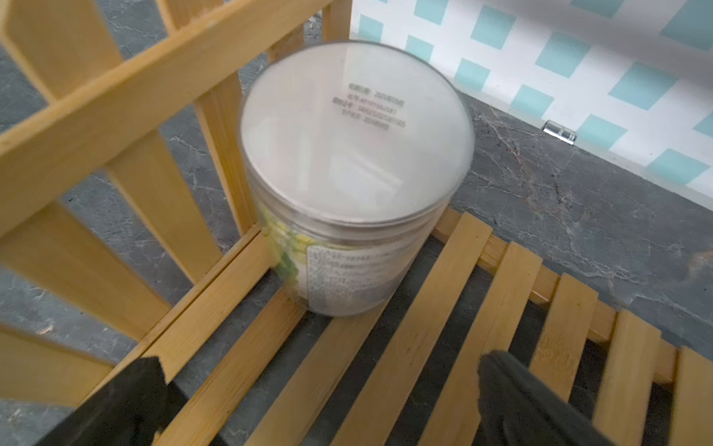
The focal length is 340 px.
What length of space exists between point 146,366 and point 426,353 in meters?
0.136

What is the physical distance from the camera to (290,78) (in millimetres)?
128

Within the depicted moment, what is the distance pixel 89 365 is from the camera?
144 millimetres

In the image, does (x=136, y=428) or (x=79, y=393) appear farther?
(x=79, y=393)

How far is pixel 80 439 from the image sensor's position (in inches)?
2.55

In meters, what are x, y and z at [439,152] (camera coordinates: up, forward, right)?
(0.023, 0.120, 0.028)

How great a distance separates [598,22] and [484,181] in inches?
5.64

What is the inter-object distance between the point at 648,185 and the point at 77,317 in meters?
0.410

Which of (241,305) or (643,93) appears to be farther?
(643,93)

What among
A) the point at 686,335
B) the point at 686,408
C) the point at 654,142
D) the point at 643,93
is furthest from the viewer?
the point at 654,142

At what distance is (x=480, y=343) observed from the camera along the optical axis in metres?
0.193

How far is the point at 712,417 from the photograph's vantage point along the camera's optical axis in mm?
192

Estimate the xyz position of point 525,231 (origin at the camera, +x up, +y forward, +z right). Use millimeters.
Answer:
(-4, 252, 117)

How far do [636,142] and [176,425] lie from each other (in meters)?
0.392

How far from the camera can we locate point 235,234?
0.224 meters

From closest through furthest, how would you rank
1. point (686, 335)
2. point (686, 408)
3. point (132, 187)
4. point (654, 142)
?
1. point (132, 187)
2. point (686, 408)
3. point (686, 335)
4. point (654, 142)

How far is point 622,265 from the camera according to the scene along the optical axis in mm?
248

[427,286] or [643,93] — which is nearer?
[427,286]

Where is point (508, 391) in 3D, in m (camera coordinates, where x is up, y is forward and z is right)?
(-0.038, 0.091, 0.036)

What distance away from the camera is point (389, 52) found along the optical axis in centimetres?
14.2

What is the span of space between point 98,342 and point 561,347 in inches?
10.09

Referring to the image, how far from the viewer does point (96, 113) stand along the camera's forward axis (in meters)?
0.083

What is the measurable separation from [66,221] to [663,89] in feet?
1.267
